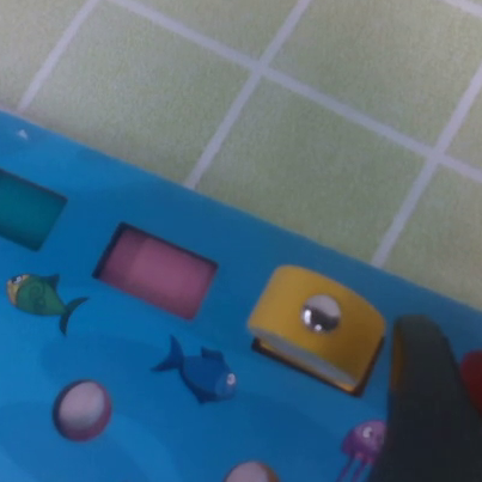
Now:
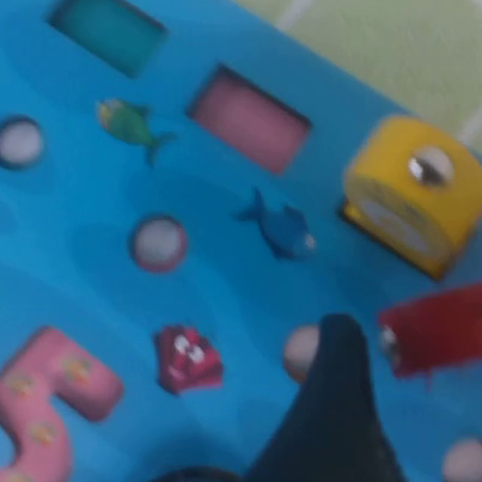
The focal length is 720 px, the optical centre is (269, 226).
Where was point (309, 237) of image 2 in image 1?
[230, 375]
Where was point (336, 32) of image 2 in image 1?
[226, 176]
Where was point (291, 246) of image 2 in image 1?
[213, 388]
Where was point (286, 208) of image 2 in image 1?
[204, 351]
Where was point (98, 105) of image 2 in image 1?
[8, 284]
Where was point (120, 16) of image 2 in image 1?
[18, 193]
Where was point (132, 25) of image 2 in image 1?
[31, 200]
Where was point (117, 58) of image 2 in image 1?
[21, 233]
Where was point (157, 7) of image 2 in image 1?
[53, 180]
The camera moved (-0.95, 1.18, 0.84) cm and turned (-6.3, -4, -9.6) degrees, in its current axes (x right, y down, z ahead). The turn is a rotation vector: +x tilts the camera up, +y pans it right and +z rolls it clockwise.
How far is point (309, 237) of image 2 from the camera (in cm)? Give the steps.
Match in image 1: (230, 375)
Lens distortion: small
Without the rotation = (230, 375) rotated by (6.3, 4, 9.6) degrees = (263, 290)
Parallax in y = 290 - 237 = 53 px
Pixels from centre = 290 - 226 = 64 px
Depth = (focal length * move down - pixels from centre * move ahead) / parallax = (720 * 1.18 - 64 * 0.84) / 53 = (849.6 - 53.76) / 53 = 795.84 / 53 = 15.0 cm
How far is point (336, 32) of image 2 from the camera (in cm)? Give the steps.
Match in image 1: (226, 176)
Lens distortion: small
Without the rotation = (226, 176) rotated by (6.3, 4, 9.6) degrees = (292, 94)
Parallax in y = 94 - 32 = 62 px
Pixels from centre = 94 - 226 = -132 px
Depth = (focal length * move down - pixels from centre * move ahead) / parallax = (720 * 1.18 - (-132) * 0.84) / 62 = (849.6 - (-110.88)) / 62 = 960.48 / 62 = 15.5 cm
